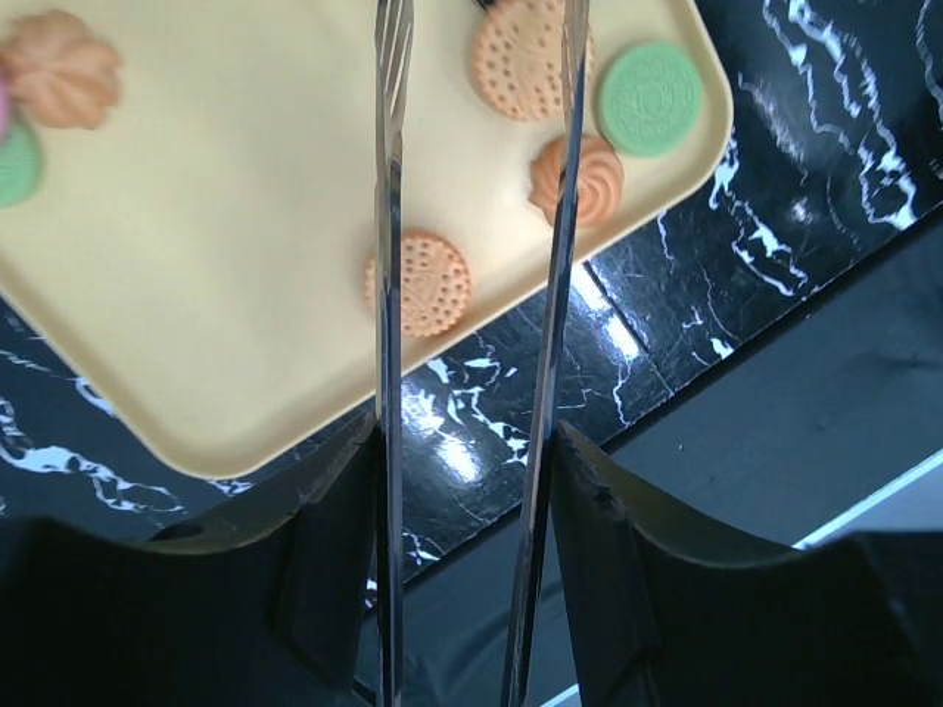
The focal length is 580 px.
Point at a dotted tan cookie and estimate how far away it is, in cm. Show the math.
Location: (436, 279)
Opposite edges: (436, 234), (436, 333)
Size in the image = 333 − 234 = 99 px
Actual size ≈ 4.4 cm
Depth = focal length × actual size / size in the image = 580 × 4.4 / 99 = 25.8 cm
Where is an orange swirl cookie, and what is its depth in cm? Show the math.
Location: (56, 67)
Opposite edges: (28, 105), (91, 35)
Size in the image = √((91 − 28)² + (105 − 35)²) = 94 px
Actual size ≈ 3.7 cm
Depth = focal length × actual size / size in the image = 580 × 3.7 / 94 = 22.8 cm
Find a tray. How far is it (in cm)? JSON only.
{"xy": [184, 257], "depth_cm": 25.5}
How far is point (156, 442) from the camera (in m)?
0.273
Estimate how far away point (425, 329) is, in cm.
26.2
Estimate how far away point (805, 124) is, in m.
0.259
